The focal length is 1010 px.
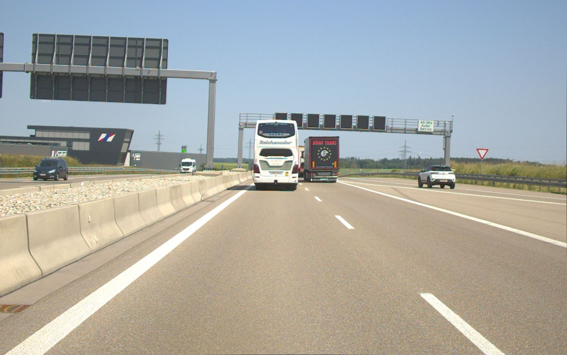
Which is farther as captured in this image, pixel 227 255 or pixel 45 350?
pixel 227 255

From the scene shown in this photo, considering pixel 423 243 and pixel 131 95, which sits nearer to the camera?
pixel 423 243

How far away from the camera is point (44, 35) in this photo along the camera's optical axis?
215 ft

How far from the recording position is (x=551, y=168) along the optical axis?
256ft

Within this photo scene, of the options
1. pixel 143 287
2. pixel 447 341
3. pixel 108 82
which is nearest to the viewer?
pixel 447 341

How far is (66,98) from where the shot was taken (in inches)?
2586

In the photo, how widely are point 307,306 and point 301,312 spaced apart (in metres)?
0.42

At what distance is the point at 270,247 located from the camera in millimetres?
18815

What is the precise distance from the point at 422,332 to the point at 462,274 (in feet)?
17.2

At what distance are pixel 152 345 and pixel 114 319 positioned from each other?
150 cm

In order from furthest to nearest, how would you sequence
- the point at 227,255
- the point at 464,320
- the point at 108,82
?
1. the point at 108,82
2. the point at 227,255
3. the point at 464,320

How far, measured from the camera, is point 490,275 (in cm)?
1443

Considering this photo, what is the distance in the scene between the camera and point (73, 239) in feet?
50.4

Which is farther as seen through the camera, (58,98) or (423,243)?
(58,98)

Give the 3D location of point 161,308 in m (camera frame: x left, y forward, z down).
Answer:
(1.27, 10.73, 1.42)

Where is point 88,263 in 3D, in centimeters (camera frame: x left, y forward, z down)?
(295, 1540, 136)

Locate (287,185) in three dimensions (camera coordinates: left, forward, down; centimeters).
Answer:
(-34, 5622, 65)

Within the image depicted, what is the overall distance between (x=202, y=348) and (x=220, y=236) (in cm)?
1284

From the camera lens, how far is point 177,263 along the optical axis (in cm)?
1563

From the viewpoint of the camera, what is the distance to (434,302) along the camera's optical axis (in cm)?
1157

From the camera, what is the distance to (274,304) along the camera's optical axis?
11.3m

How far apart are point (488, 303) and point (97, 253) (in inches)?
284

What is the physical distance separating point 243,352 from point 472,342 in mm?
2097
